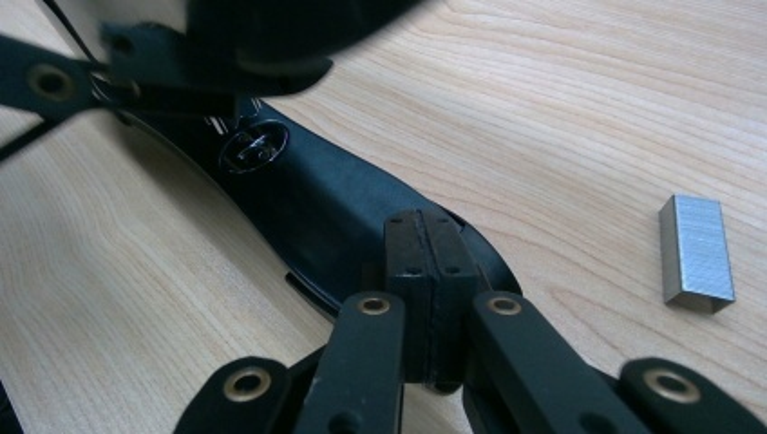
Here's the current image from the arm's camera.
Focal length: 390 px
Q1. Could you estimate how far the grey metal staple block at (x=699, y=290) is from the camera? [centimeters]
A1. 10.7 cm

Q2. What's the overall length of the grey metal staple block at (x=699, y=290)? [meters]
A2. 0.035 m

